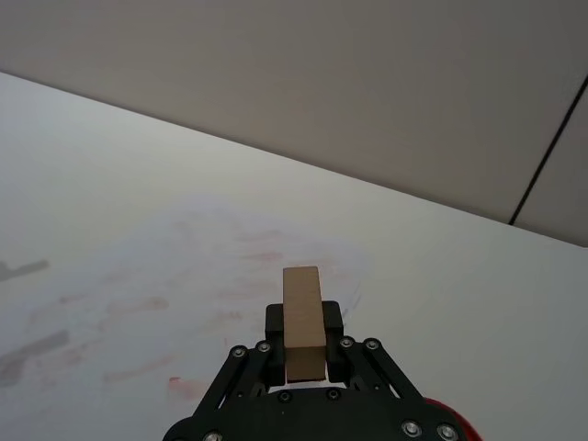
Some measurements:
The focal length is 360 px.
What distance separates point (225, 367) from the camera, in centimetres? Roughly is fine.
Around 14 cm.
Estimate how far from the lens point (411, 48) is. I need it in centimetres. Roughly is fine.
Depth: 35 cm.
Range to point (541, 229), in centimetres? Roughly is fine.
I'd estimate 39 cm.
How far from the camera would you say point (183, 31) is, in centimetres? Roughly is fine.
It's about 46 cm away.
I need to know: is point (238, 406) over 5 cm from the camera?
yes
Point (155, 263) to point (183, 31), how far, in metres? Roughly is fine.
Around 0.32 m, point to point.
